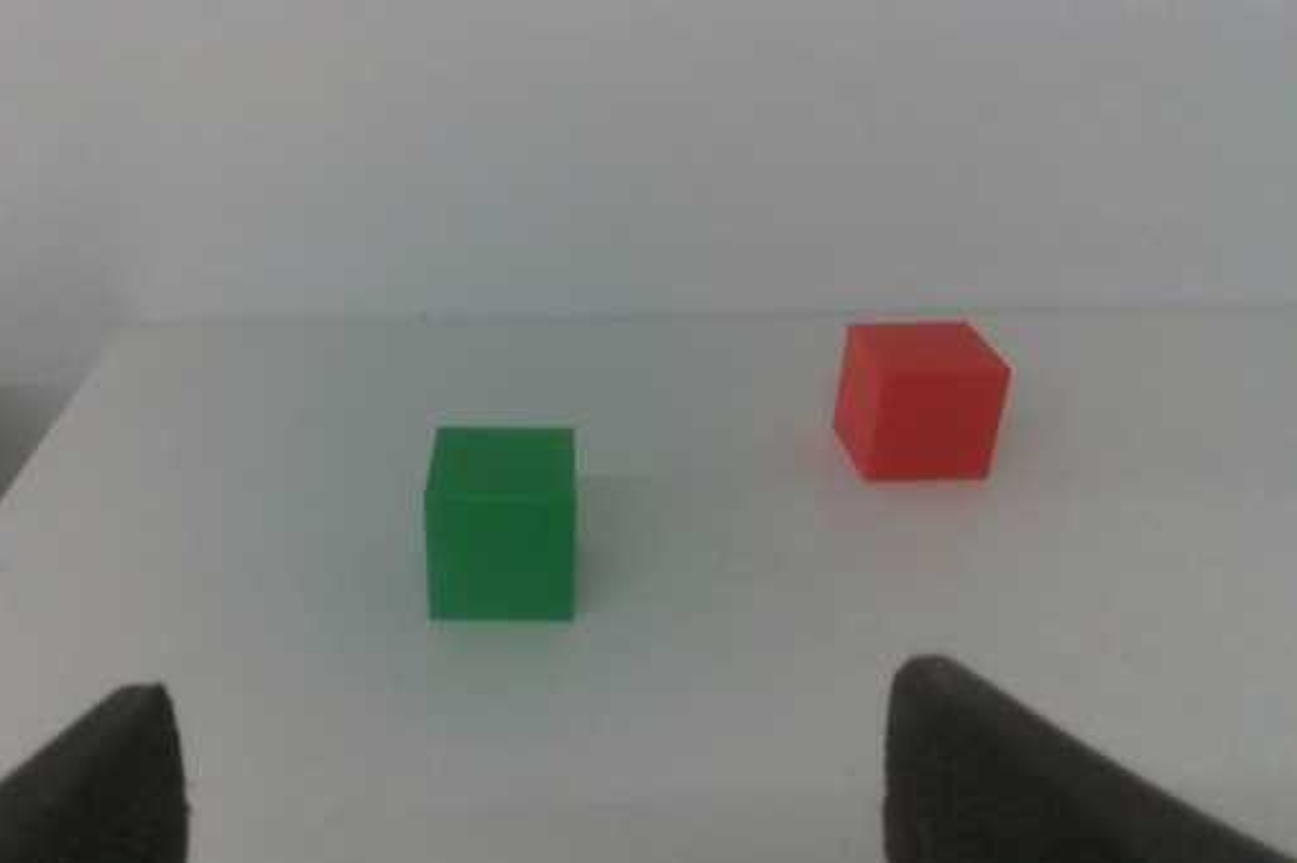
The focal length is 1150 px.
### I'd like to know the width of the green cube located at (x=506, y=522).
A: 5.1 cm
B: 2.5 cm
C: 0.6 cm
D: 1.2 cm
A

### How far is the green cube located at (x=506, y=522) from where the picture was taken?
A: 239.7 cm
B: 71.0 cm
C: 38.6 cm
D: 130.4 cm
C

